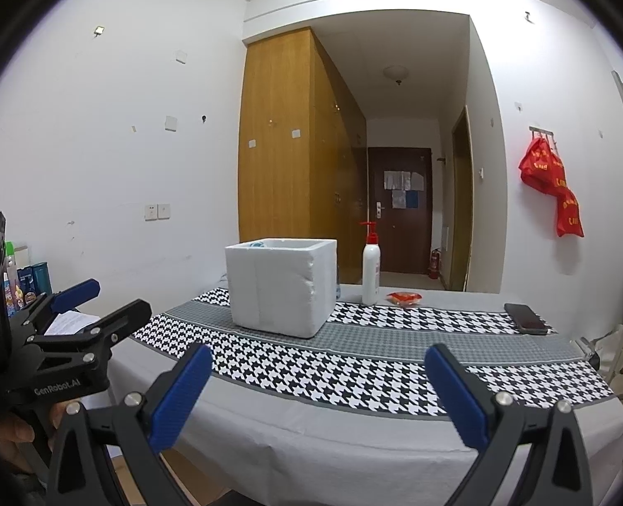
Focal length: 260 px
Operator: Work out how far point (479, 209) is from the camera's viewpoint. Answer in a sentence.
Robot: It's about 1.72 m away.
Operator: Work out how far point (157, 408) is from the camera's viewpoint. Answer in a sentence.
Robot: It's about 0.06 m away.
Operator: Work out how far point (253, 456) is from the camera's viewpoint. Answer in a sentence.
Robot: It's about 0.20 m away.
